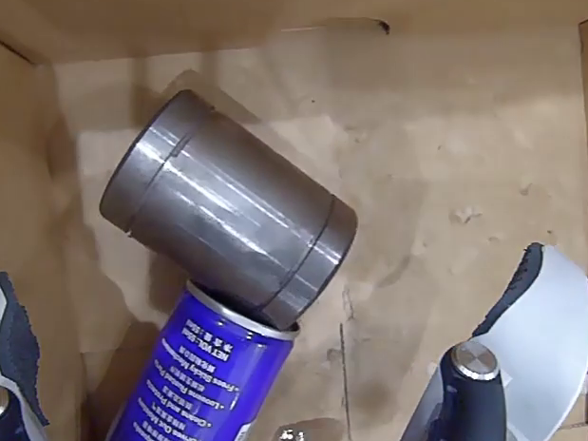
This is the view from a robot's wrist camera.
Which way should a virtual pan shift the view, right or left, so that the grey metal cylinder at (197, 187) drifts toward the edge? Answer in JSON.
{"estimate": "right"}
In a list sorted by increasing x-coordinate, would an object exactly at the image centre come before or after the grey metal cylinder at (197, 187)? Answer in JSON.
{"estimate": "after"}
